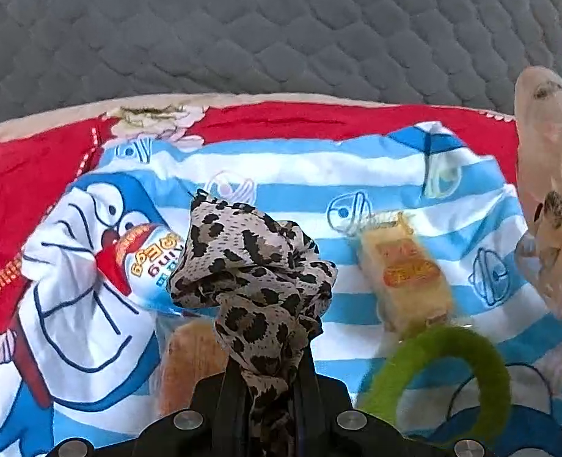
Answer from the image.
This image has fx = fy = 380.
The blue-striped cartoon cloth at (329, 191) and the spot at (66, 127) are 30.2 centimeters apart.
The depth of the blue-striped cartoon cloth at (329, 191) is 25.6 centimeters.
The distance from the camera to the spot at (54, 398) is 16.0 centimeters.
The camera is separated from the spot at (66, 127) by 36.0 centimeters.
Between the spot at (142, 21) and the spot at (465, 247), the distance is 41.1 centimeters.
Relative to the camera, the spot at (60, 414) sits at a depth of 16.0 centimeters.
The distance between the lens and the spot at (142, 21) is 37.7 centimeters.
